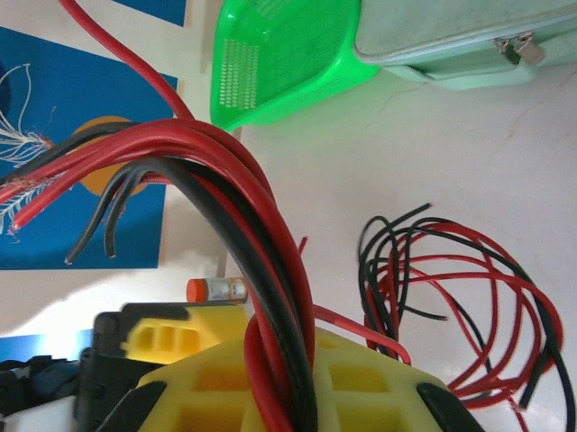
gripper tip distance to the pale green pouch: 29.0 cm
